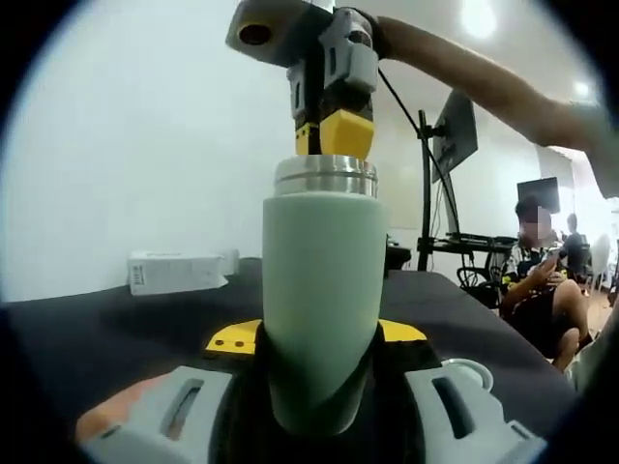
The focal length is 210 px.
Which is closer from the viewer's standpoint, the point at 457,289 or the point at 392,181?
the point at 457,289

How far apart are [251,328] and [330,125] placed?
11.5cm

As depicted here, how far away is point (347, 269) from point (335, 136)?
0.066m

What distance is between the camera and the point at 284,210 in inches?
2.94

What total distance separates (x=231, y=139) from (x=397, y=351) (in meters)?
0.712

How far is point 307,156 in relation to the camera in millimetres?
76

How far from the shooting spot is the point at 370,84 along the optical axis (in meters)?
0.091

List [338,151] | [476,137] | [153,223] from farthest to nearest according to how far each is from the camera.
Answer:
[476,137] → [153,223] → [338,151]

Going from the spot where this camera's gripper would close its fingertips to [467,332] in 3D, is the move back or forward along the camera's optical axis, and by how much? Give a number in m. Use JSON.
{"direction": "forward", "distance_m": 0.071}

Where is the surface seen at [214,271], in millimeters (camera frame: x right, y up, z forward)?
(-187, -74, 346)

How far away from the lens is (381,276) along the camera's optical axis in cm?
8.8

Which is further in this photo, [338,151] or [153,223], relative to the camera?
[153,223]

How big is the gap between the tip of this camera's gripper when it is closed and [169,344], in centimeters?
17.0

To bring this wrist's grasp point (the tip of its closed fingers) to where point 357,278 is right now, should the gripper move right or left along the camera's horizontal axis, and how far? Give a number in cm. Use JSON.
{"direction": "right", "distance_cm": 1.9}

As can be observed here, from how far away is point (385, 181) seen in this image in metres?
2.256

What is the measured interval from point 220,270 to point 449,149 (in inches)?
36.18

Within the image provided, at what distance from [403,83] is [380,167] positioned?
1.096 meters

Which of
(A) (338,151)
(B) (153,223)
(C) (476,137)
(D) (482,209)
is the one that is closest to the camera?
(A) (338,151)

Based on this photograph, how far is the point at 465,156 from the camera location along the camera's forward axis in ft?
1.716

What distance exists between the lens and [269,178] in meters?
0.880

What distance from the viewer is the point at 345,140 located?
3.85 inches

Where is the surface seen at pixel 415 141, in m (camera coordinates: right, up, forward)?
(1.245, 1.108, 2.112)

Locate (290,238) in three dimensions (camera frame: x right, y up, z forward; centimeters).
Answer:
(-0.9, -0.2, 7.5)

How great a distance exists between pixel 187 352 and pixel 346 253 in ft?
0.646

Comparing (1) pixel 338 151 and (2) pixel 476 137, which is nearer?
(1) pixel 338 151

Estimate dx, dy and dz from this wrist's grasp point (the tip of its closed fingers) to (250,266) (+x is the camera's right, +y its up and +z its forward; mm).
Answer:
(-190, -53, 464)

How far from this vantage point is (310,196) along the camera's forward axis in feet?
0.234
